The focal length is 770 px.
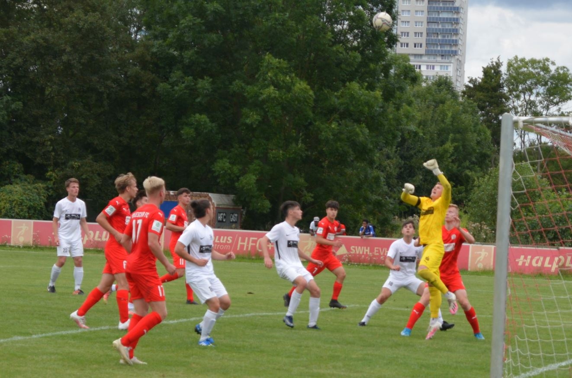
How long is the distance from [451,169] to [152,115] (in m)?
34.7

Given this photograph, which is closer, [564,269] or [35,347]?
[35,347]

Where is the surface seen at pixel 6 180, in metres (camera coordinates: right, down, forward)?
(-13.68, -0.40, 37.69)

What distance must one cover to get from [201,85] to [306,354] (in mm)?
29014

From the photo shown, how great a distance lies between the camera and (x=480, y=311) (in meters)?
14.6

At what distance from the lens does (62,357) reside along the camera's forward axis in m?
8.03

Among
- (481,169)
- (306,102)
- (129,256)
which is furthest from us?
(481,169)

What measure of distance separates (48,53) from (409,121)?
1832cm

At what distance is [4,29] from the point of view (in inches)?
1444

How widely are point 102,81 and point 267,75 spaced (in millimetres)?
8889

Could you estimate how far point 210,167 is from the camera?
3972cm

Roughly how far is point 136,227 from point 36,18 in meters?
34.2

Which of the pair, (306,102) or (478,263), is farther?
(306,102)

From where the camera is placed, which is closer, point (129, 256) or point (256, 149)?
point (129, 256)

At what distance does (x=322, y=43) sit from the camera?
37156 mm

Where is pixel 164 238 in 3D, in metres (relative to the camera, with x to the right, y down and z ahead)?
(-4.43, 1.80, 28.14)

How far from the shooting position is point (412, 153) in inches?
2532

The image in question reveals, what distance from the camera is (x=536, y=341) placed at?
10656 mm

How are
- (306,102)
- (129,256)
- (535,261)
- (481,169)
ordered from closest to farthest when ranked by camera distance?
(129,256), (535,261), (306,102), (481,169)

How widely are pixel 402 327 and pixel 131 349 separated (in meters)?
5.17

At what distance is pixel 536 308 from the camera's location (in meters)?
15.6

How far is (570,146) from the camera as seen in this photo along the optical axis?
8031mm

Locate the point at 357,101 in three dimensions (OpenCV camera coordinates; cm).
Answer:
(340, -415, 3662)
